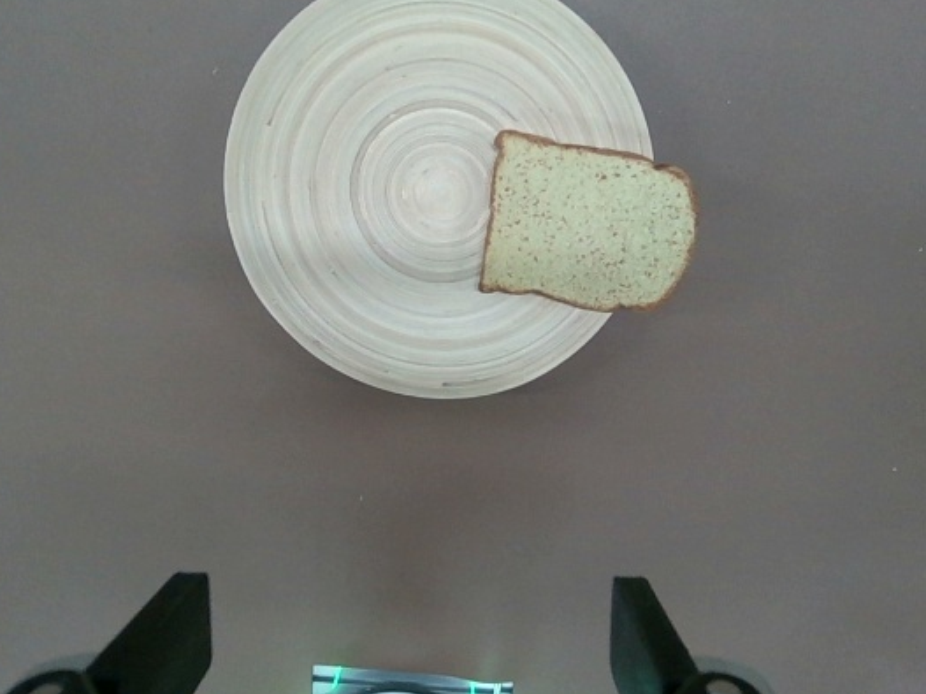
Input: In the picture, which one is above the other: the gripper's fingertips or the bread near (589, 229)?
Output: the bread near (589, 229)
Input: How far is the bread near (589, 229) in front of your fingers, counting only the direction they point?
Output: 12.5 inches
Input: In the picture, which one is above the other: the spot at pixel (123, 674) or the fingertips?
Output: the fingertips
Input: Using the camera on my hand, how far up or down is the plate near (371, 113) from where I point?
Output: 7.5 inches up
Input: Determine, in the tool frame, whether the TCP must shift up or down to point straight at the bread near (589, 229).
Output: up
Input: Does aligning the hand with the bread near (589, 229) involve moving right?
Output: yep
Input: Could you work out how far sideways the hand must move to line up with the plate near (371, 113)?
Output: 2.0 inches left
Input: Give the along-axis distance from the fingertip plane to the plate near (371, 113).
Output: 13.3 inches
